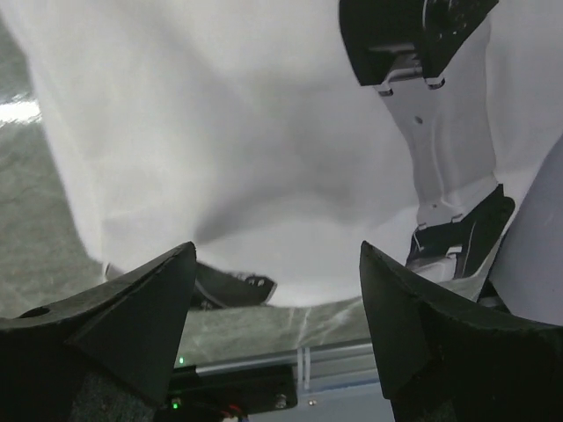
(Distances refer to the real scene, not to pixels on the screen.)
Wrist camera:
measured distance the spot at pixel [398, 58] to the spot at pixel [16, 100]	159 mm
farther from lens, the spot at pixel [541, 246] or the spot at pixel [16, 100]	the spot at pixel [541, 246]
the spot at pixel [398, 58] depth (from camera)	142 mm
